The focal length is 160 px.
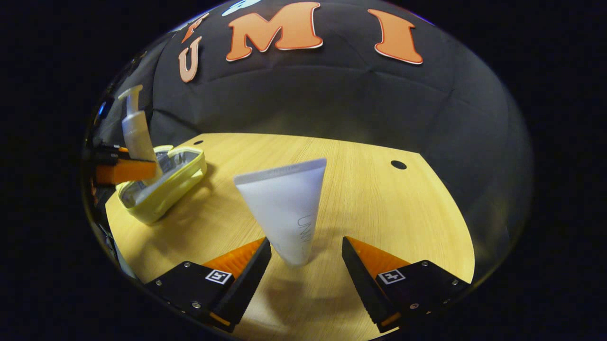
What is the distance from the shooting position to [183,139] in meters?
0.61

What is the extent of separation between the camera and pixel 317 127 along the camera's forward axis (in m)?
0.52

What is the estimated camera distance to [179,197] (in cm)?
25.0

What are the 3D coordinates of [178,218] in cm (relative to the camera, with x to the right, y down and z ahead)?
(-25.9, 9.8, 21.9)

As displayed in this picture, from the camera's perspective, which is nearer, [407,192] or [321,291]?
[321,291]

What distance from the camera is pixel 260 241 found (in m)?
0.13

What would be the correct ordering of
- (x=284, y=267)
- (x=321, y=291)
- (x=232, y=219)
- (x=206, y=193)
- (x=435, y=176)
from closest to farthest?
1. (x=321, y=291)
2. (x=284, y=267)
3. (x=232, y=219)
4. (x=206, y=193)
5. (x=435, y=176)

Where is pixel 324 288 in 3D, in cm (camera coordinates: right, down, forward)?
(2.4, 16.0, 14.0)

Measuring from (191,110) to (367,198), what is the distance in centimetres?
82.2

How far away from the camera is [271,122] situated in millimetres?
548

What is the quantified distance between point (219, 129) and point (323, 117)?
1.620ft

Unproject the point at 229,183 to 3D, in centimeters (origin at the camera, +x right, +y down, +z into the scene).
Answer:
(-17.6, 1.8, 32.6)

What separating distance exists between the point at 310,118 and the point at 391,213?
42.3cm

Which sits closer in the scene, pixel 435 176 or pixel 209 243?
pixel 209 243

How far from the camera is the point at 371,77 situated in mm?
328

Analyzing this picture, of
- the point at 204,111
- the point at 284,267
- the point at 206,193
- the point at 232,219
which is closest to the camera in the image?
the point at 284,267

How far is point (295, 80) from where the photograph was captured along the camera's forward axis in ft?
1.30

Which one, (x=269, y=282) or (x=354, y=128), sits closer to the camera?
(x=269, y=282)

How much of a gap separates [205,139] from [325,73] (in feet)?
2.03

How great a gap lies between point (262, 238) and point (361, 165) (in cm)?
33.8

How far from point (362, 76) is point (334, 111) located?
169 mm

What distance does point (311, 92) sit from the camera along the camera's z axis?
1.374ft

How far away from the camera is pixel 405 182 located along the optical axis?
1.074ft
